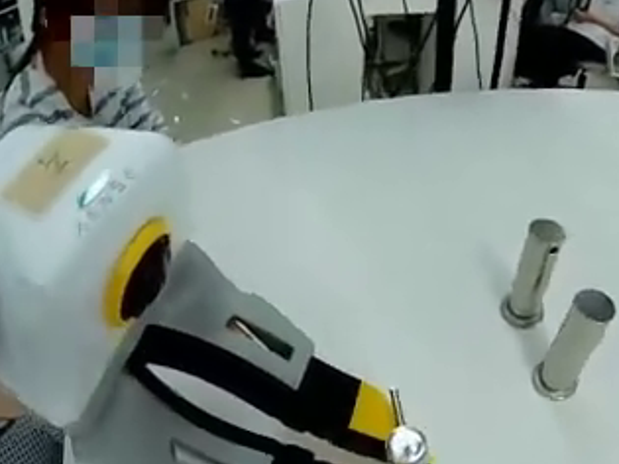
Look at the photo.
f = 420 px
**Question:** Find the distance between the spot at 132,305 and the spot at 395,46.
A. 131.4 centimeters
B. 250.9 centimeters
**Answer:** B. 250.9 centimeters

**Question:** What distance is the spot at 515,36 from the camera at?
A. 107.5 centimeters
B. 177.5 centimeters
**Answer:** B. 177.5 centimeters

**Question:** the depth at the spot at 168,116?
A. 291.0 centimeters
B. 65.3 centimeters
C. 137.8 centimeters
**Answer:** A. 291.0 centimeters

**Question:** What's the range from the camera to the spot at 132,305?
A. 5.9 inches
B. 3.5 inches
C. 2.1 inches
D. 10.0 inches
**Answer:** B. 3.5 inches

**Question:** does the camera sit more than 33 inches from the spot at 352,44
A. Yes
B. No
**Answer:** A. Yes

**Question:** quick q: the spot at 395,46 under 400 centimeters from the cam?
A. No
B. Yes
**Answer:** B. Yes

